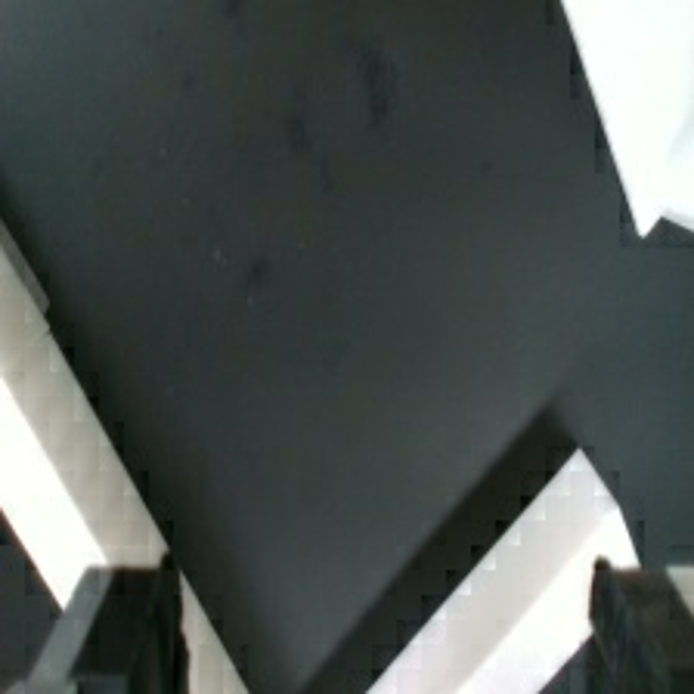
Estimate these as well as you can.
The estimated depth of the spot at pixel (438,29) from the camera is 178 mm.
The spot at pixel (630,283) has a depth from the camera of 198 mm.
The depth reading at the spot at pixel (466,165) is 187 mm.
